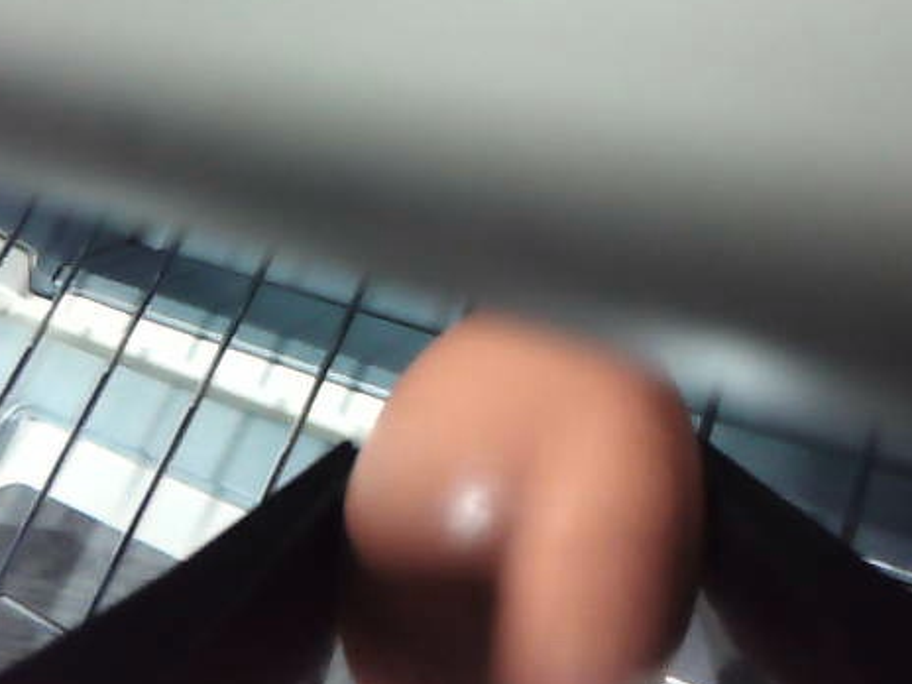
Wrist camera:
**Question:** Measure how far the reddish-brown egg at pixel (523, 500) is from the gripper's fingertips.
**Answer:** 1.5 inches.

